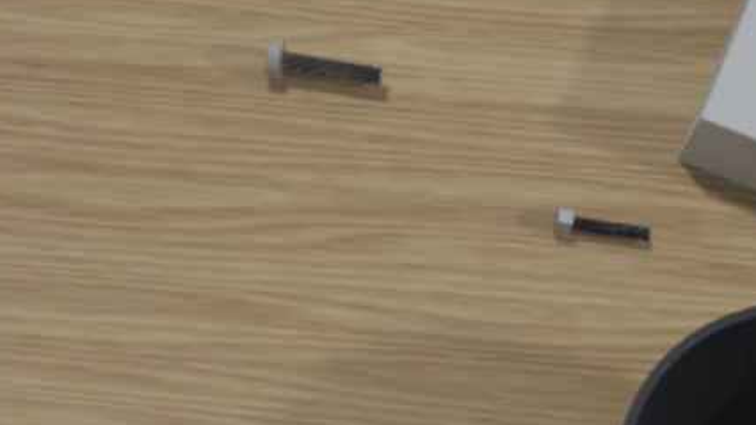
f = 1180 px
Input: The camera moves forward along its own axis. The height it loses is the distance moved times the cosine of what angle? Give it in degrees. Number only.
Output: 24
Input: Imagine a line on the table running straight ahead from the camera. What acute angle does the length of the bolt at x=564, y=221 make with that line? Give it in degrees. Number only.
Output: 82
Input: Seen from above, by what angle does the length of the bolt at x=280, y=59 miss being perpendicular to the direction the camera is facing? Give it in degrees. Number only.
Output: 11
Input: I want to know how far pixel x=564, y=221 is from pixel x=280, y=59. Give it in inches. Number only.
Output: 5.0
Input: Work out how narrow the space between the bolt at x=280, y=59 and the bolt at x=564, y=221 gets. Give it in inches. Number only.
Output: 3.3
